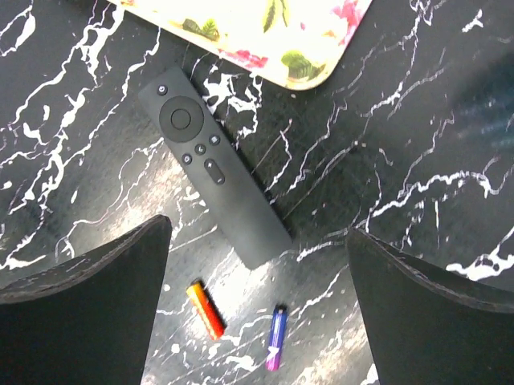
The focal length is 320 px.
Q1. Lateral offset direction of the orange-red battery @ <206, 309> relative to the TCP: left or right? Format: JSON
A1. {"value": "left"}

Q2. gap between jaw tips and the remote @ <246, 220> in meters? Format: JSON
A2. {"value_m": 0.07}

